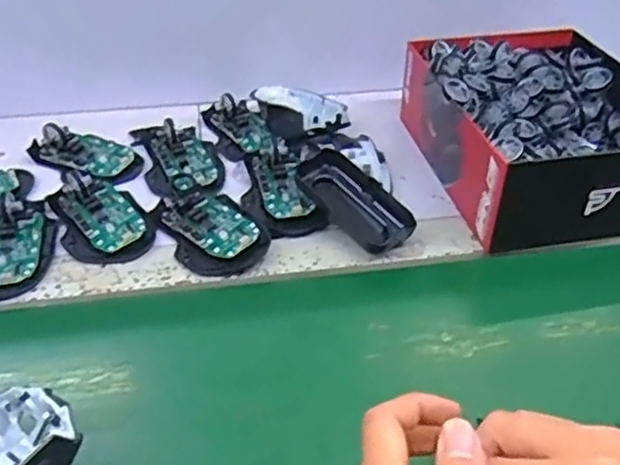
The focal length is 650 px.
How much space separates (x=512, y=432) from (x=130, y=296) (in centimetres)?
30.9

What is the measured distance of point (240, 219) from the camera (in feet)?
1.773

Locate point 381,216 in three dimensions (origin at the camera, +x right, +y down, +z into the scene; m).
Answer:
(0.061, -0.013, 0.555)

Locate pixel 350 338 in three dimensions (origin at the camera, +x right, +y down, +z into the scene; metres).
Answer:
(0.029, 0.076, 0.466)

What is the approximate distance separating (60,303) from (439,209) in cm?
32.9

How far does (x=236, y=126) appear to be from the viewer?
0.675m

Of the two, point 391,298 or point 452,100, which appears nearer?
point 391,298

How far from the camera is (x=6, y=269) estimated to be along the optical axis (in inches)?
20.03

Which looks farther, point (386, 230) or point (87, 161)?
point (87, 161)

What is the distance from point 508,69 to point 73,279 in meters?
0.437

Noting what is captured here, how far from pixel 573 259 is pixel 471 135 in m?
0.133

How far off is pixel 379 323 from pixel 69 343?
0.222 meters

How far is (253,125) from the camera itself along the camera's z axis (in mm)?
686

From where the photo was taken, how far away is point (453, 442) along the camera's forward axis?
10.41 inches

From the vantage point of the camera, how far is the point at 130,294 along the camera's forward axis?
19.62 inches

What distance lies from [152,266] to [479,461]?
334mm

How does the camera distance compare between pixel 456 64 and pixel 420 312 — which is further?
pixel 456 64

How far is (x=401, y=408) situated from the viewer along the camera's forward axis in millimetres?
300

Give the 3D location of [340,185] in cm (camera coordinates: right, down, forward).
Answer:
(2.7, -4.2, 57.2)

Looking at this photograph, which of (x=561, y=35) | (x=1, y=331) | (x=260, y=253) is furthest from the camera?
(x=561, y=35)

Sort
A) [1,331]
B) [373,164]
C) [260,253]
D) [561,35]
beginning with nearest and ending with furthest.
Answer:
[1,331] → [260,253] → [373,164] → [561,35]

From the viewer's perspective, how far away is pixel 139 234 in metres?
0.540

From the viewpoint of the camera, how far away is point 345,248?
54.0 cm
